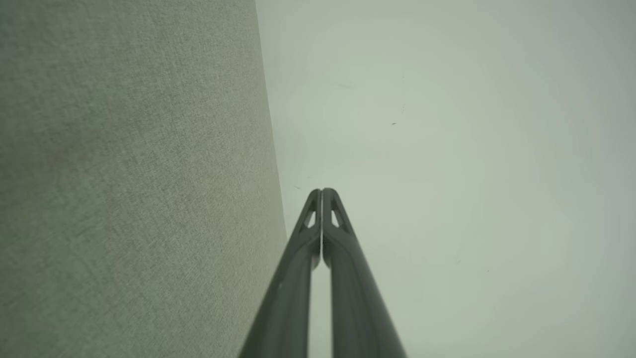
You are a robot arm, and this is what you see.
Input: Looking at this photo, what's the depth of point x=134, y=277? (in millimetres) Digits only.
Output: 152
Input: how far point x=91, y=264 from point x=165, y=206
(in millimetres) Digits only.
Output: 59
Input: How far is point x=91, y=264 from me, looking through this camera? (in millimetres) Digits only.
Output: 126
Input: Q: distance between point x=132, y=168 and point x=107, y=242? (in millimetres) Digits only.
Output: 46
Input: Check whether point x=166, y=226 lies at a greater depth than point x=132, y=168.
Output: Yes.
